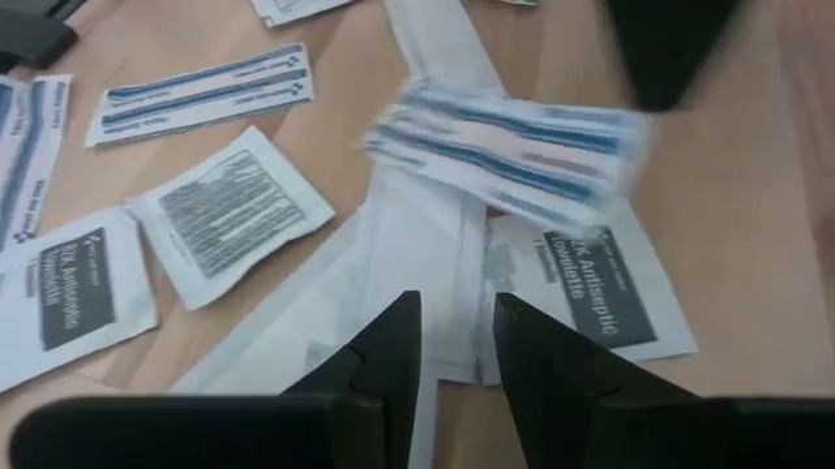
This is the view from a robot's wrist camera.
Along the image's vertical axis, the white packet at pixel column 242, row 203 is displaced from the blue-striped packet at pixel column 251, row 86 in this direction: down.
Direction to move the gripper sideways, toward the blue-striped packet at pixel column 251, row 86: left.
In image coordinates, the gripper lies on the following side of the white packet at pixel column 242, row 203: right.
